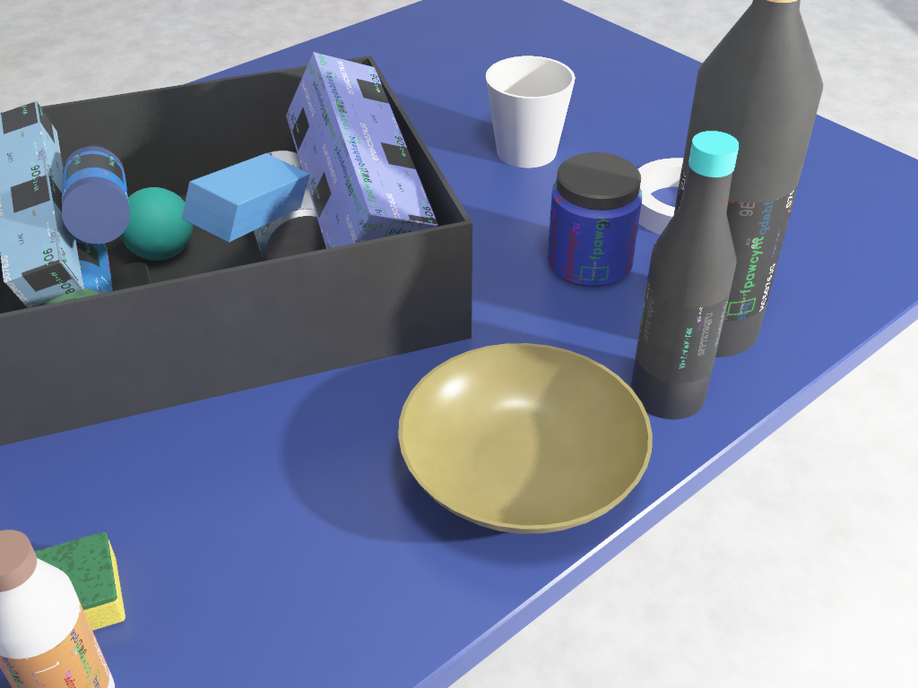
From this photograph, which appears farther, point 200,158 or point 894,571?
point 894,571

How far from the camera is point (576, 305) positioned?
2.979 feet

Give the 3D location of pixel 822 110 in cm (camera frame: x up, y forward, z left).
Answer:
(61.0, 267.1, -94.9)

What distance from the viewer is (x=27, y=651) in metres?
0.548

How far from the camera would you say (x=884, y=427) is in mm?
1828

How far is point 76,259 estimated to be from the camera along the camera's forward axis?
81.3 centimetres

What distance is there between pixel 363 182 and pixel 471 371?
0.575 ft

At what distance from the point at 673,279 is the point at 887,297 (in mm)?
305

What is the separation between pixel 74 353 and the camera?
75.2 centimetres

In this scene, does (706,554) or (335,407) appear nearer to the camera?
(335,407)

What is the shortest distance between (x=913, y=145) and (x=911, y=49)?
548 millimetres

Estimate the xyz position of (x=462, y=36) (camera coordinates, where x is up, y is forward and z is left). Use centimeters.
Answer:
(39.3, 130.7, -0.4)

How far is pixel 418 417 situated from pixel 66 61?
8.263 feet

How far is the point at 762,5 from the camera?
0.689 meters

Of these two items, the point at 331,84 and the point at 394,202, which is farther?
the point at 331,84

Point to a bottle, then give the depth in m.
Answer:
(94, 195), 0.780 m

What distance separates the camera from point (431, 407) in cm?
78.0

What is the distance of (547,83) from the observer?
3.547 feet
